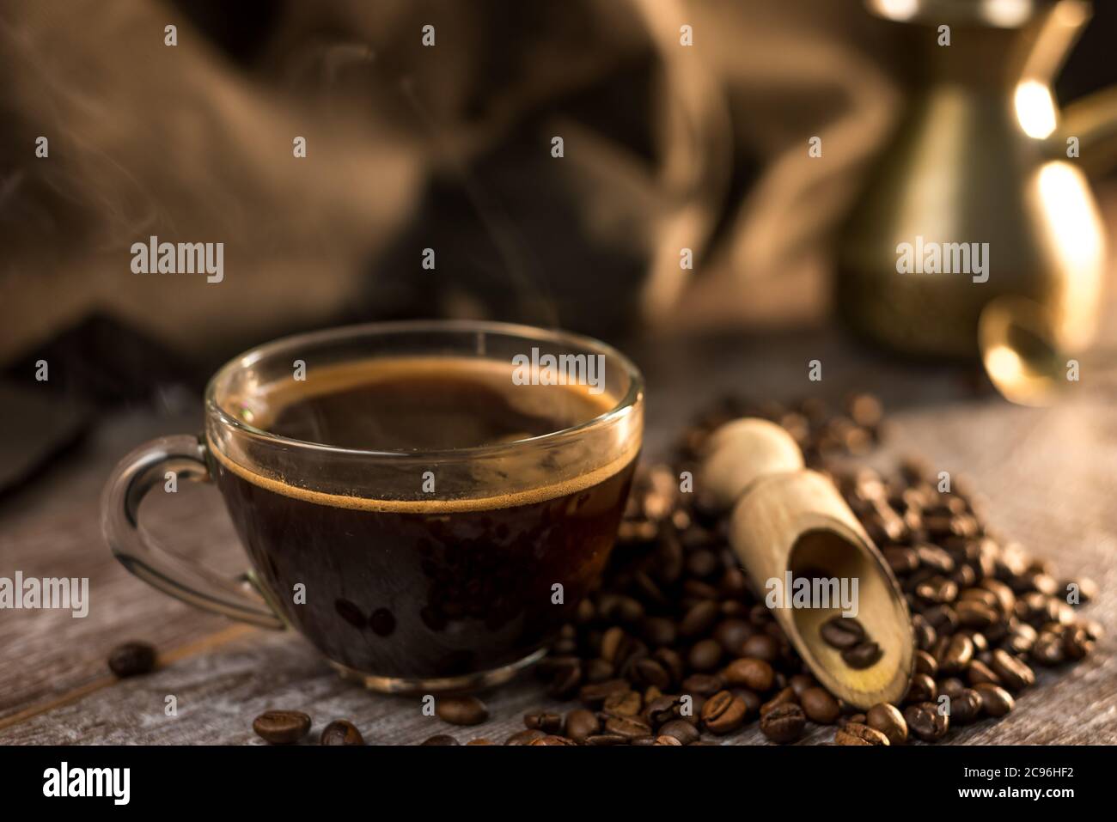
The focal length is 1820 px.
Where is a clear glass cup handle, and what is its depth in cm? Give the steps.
Position in the image: (159, 557)
Endpoints: (123, 459), (264, 627)
Size in the image = √((264 - 123)² + (627 - 459)²) = 219 px
Real size ≈ 4.8 cm
Depth = focal length × real size / size in the image = 1820 × 4.8 / 219 = 39.9 cm
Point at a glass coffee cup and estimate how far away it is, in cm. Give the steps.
Position in the image: (402, 491)
Endpoints: (103, 523), (635, 465)
Size in the image = √((635 - 103)² + (523 - 465)²) = 535 px
Real size ≈ 11.4 cm
Depth = focal length × real size / size in the image = 1820 × 11.4 / 535 = 38.8 cm
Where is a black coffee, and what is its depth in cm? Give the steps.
Position in the image: (436, 542)
Endpoints: (233, 515), (618, 521)
Size in the image = √((618 - 233)² + (521 - 515)²) = 385 px
Real size ≈ 8.1 cm
Depth = focal length × real size / size in the image = 1820 × 8.1 / 385 = 38.3 cm
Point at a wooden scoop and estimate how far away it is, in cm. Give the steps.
Position in the image: (808, 549)
Endpoints: (726, 423), (898, 700)
Size in the image = √((898 - 726)² + (700 - 423)²) = 326 px
Real size ≈ 7.3 cm
Depth = focal length × real size / size in the image = 1820 × 7.3 / 326 = 40.8 cm
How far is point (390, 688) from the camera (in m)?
0.399
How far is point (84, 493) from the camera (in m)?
0.513
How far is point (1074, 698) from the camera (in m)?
0.400
